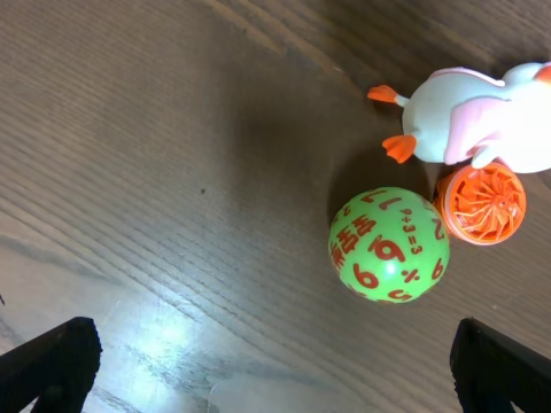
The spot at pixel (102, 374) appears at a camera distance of 24.1 cm.
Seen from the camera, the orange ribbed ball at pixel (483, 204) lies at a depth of 22.9 cm.
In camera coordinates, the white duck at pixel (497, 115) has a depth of 20.3 cm.
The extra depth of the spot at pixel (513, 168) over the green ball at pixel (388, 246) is 4.6 cm.
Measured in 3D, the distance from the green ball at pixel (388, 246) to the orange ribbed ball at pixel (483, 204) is 8.5 cm.
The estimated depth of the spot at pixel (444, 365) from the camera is 25.8 cm.
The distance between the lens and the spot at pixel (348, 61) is 24.8 cm.
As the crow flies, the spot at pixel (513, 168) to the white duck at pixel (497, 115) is 4.8 cm.
